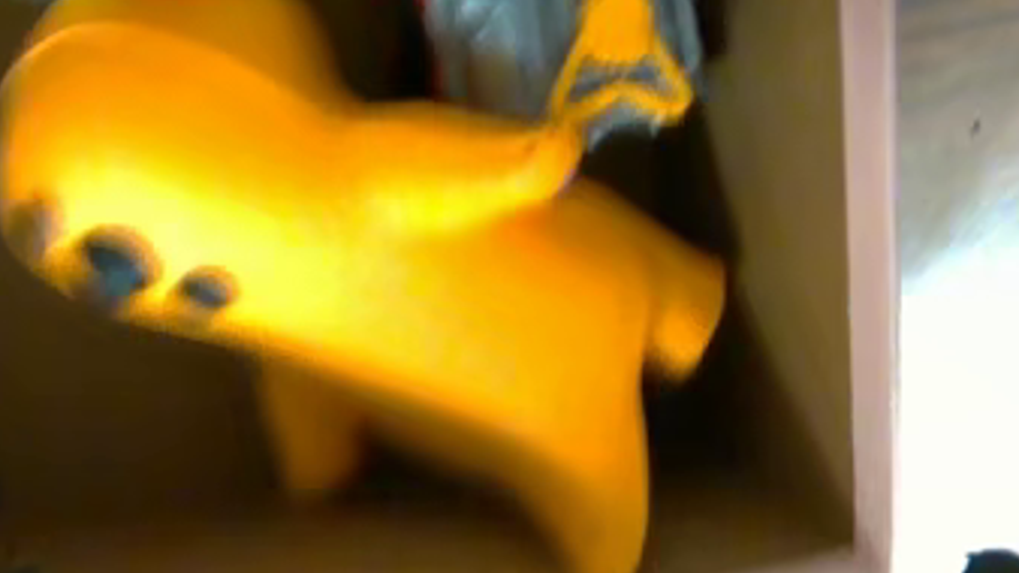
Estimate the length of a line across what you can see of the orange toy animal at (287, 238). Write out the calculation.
Real size ≈ 12.8 cm
Endpoints: (1, 95), (640, 415)
Size in the image = √((640 - 1)² + (415 - 95)²) = 715 px
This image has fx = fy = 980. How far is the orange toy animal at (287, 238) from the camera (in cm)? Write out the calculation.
Depth = focal length × real size / size in the image = 980 × 12.8 / 715 = 17.5 cm
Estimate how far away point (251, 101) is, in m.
0.17
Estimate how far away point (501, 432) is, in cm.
18.1
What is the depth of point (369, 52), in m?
0.23
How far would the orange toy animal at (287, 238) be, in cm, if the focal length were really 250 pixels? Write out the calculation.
Depth = focal length × real size / size in the image = 250 × 12.8 / 715 = 4.5 cm
